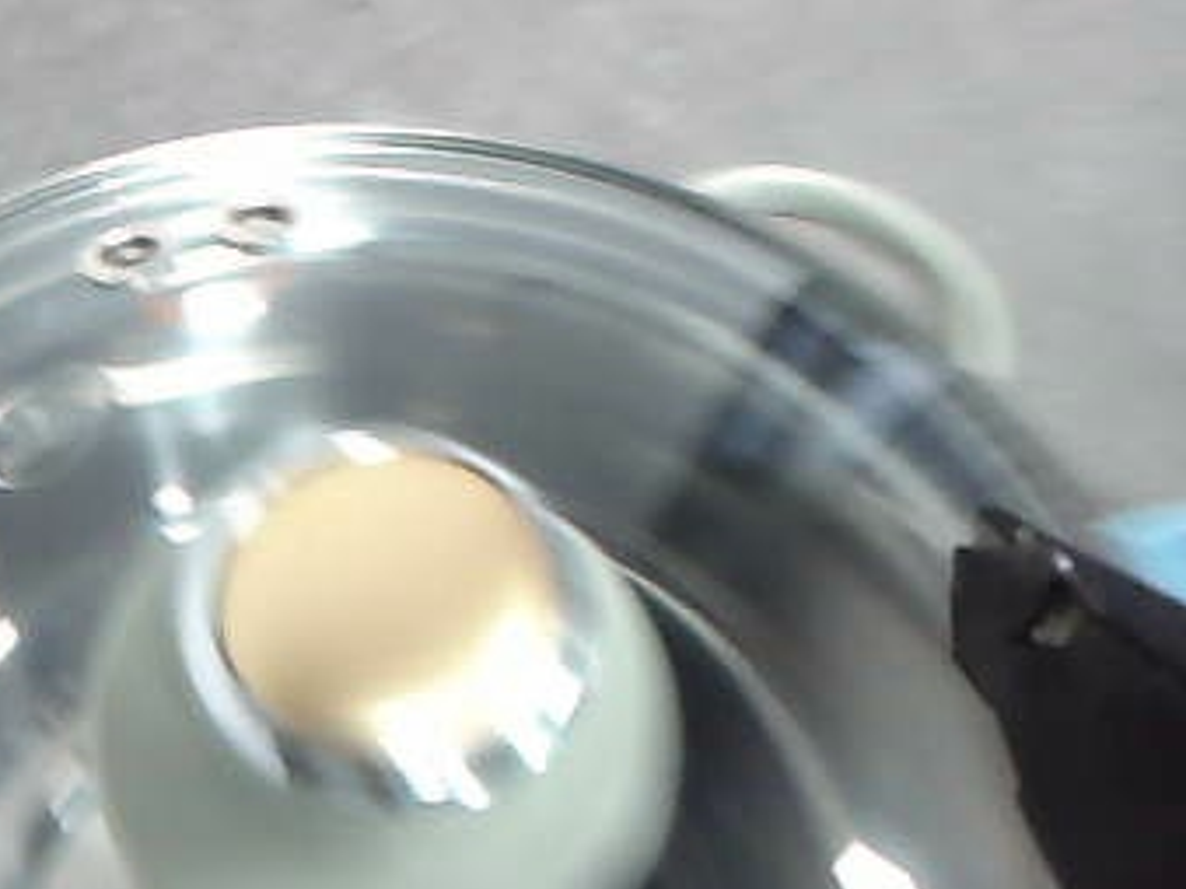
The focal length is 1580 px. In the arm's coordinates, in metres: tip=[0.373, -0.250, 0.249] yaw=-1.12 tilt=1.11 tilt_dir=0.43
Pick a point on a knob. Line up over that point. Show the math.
Knob: pixel (390, 719)
Where the gripper would land: (417, 864)
Error right in the picture ≈ -0.004 m
Error up in the picture ≈ 0.006 m
Picture right, in the arm's axes = (cos(yaw), sin(yaw)) = (cos(-1.12), sin(-1.12)) = (0.436, -0.900)
Picture up, in the arm's axes = (-sin(yaw), cos(yaw)) = (0.900, 0.436)
Move = error right * picture right + error up * picture up = -0.004 * (0.436, -0.900) + 0.006 * (0.900, 0.436) = (0.004, 0.006) m
New position = tip + move = (0.373, -0.250) + (0.004, 0.006) = (0.377, -0.244) m
Distance to move = sqrt(0.004^2 + 0.006^2) = 0.007 m
Lined up before moving (within 0.02 m)? 0.007 < 0.02, so yes
